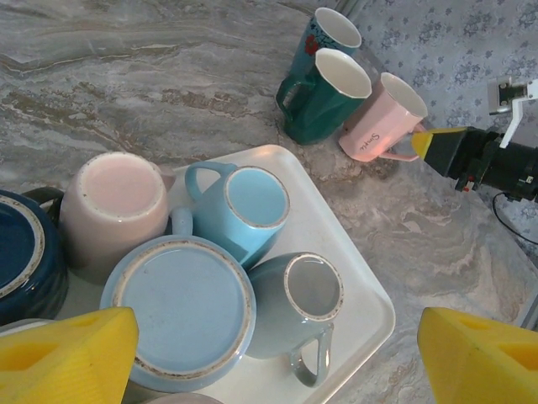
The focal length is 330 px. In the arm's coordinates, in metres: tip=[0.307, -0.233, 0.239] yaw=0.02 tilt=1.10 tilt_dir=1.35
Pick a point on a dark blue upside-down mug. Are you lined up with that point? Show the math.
Dark blue upside-down mug: at (21, 252)
Going straight down, the gripper lands at: (183, 377)
Error right in the picture ≈ -0.105 m
Error up in the picture ≈ 0.059 m
Picture right, in the arm's axes = (cos(yaw), sin(yaw)) = (cos(0.02), sin(0.02)) = (1.000, 0.020)
Picture up, in the arm's axes = (-sin(yaw), cos(yaw)) = (-0.020, 1.000)
Move = error right × picture right + error up × picture up = -0.105 × (1.000, 0.020) + 0.059 × (-0.020, 1.000) = (-0.106, 0.057) m
Goal = tip + move = (0.307, -0.233) + (-0.106, 0.057) = (0.201, -0.176) m
Length of the move = √((-0.106)² + 0.057²) = 0.120 m
Lined up (within 0.02 m)? 0.120 ≥ 0.02, so no
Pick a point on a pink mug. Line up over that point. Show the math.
Pink mug: at (382, 118)
Going straight down, the gripper lands at: (183, 377)
Error right in the picture ≈ 0.204 m
Error up in the picture ≈ 0.306 m
Picture right, in the arm's axes = (cos(yaw), sin(yaw)) = (cos(0.02), sin(0.02)) = (1.000, 0.020)
Picture up, in the arm's axes = (-sin(yaw), cos(yaw)) = (-0.020, 1.000)
Move = error right × picture right + error up × picture up = 0.204 × (1.000, 0.020) + 0.306 × (-0.020, 1.000) = (0.198, 0.310) m
Goal = tip + move = (0.307, -0.233) + (0.198, 0.310) = (0.505, 0.077) m
Length of the move = √(0.198² + 0.310²) = 0.368 m
Already lined up (within 0.02 m)? 0.368 ≥ 0.02, so no
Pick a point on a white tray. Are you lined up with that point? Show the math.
White tray: at (361, 286)
Going straight down, the gripper lands at: (183, 377)
Error right in the picture ≈ 0.210 m
Error up in the picture ≈ 0.117 m
Picture right, in the arm's axes = (cos(yaw), sin(yaw)) = (cos(0.02), sin(0.02)) = (1.000, 0.020)
Picture up, in the arm's axes = (-sin(yaw), cos(yaw)) = (-0.020, 1.000)
Move = error right × picture right + error up × picture up = 0.210 × (1.000, 0.020) + 0.117 × (-0.020, 1.000) = (0.208, 0.121) m
Goal = tip + move = (0.307, -0.233) + (0.208, 0.121) = (0.515, -0.112) m
Length of the move = √(0.208² + 0.121²) = 0.241 m
Lined up (within 0.02 m)? 0.241 ≥ 0.02, so no
